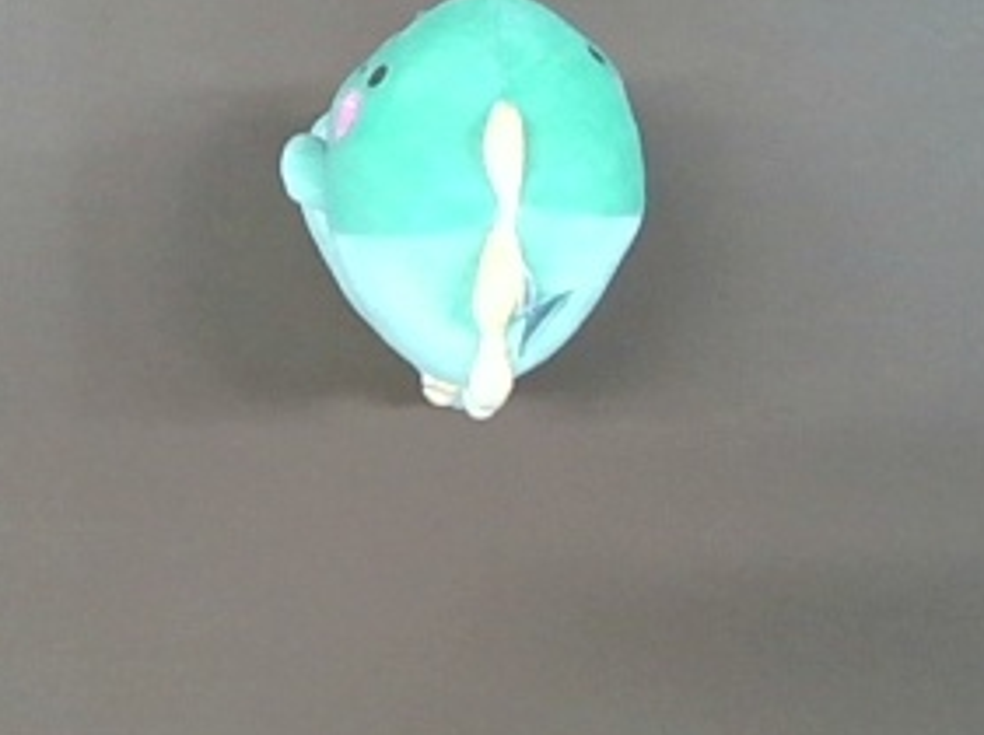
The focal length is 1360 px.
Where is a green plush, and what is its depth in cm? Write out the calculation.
Position in the image: (470, 173)
Edge pixels: (354, 309), (609, 64)
Span in pixels = √((609 − 354)² + (309 − 64)²) = 354 px
Actual span ≈ 11.6 cm
Distance from the camera = focal length × actual span ÷ span in pixels = 1360 × 11.6 ÷ 354 = 44.6 cm
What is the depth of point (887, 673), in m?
0.609
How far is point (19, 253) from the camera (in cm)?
59.3
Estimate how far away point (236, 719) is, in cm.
61.7
